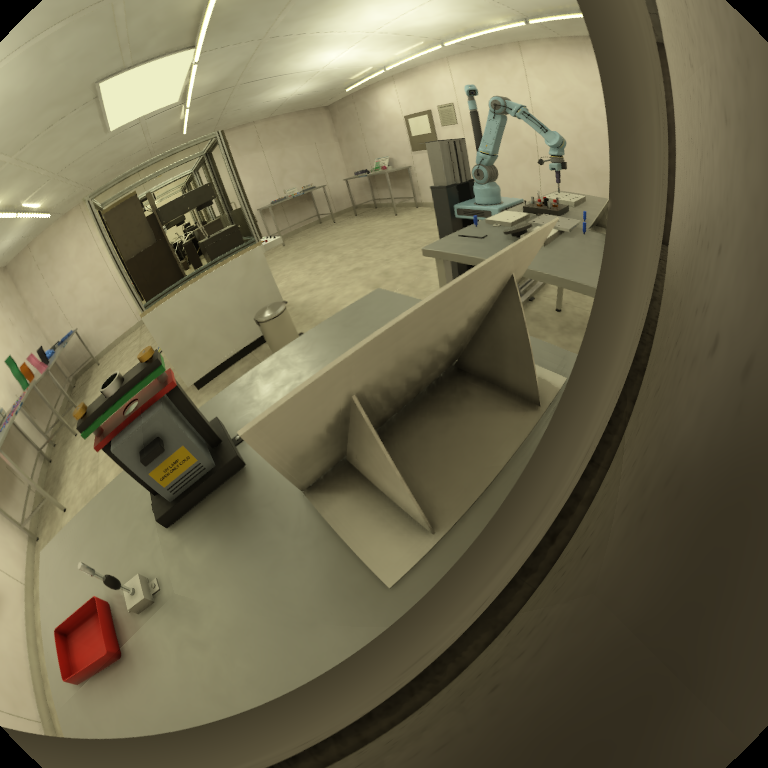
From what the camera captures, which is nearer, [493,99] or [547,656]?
[547,656]

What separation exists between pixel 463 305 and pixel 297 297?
3053mm

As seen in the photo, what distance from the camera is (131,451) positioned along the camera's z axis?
1.126 feet

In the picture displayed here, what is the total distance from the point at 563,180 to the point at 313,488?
4.637 meters

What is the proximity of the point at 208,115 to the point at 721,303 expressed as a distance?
5.394 meters

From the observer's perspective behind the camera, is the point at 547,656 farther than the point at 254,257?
No

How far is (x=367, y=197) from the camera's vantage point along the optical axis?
608.2 centimetres

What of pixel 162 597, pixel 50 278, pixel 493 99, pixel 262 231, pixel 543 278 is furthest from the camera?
pixel 262 231

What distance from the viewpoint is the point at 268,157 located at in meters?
4.708

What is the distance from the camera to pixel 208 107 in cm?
243.9

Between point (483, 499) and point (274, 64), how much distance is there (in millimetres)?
4235

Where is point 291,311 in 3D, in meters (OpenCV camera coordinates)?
(-0.889, -0.697, 2.833)

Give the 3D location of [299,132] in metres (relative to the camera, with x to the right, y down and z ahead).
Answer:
(-1.763, -5.247, 4.800)

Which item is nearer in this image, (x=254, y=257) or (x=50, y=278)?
(x=254, y=257)

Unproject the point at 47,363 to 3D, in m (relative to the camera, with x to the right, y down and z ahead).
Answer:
(-4.277, -0.261, 2.245)

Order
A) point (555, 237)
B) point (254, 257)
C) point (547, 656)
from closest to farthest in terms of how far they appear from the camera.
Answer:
point (547, 656) < point (555, 237) < point (254, 257)

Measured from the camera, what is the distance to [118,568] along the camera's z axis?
349 millimetres

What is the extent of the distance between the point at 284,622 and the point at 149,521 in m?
0.350

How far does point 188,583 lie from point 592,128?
4.828 m

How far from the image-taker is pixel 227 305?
2111 millimetres

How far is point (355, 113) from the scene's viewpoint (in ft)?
14.968

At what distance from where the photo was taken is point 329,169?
5659mm

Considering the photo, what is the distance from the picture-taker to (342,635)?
0.265m
